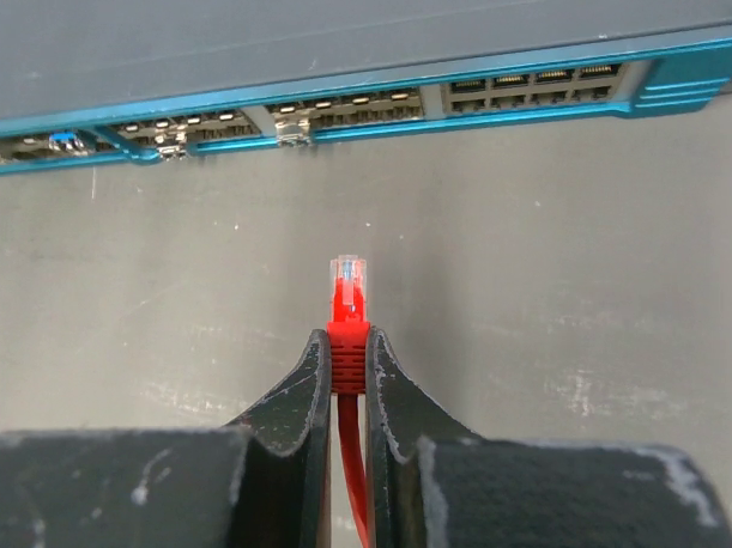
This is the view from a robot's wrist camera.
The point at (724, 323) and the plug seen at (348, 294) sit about 12.5 cm from each other.
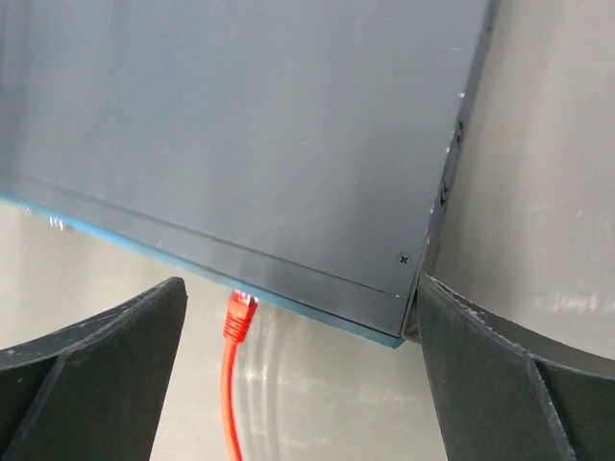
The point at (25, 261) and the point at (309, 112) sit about 30.2 cm from each other.
